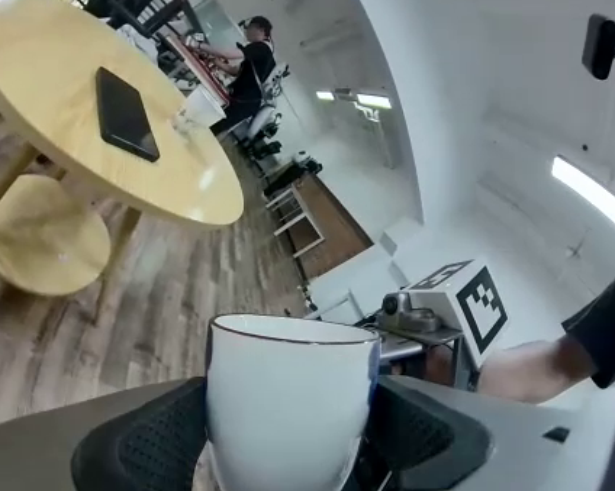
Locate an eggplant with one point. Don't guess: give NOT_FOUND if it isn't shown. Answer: NOT_FOUND
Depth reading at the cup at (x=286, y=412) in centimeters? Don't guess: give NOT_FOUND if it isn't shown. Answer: 5.4 cm
